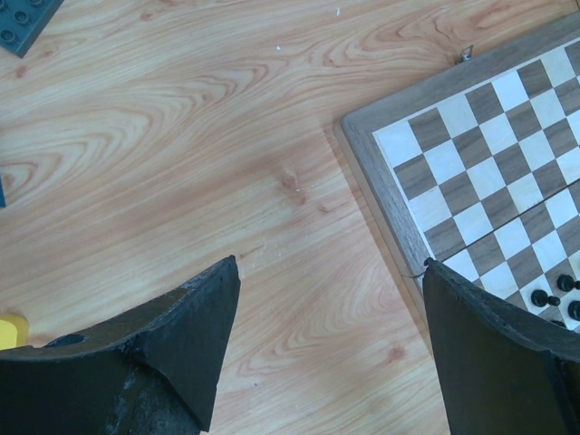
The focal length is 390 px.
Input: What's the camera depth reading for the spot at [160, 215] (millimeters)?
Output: Looks like 311 mm.
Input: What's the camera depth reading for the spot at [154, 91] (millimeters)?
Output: Looks like 314 mm.
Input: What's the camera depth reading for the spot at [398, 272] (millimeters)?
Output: Looks like 337 mm.
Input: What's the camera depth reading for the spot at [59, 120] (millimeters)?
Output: Looks like 304 mm.
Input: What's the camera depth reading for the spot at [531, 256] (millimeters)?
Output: Looks like 330 mm.
